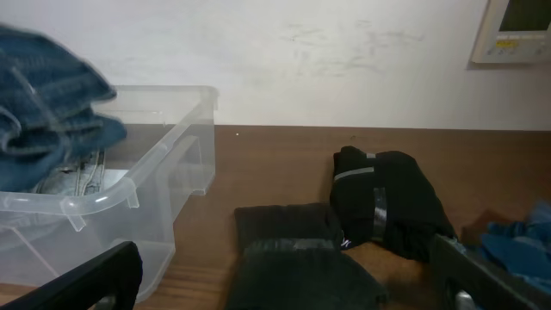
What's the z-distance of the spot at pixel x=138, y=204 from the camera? approx. 23.2cm
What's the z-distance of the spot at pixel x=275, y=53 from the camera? approx. 55.3cm
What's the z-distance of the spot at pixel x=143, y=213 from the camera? approx. 24.5cm
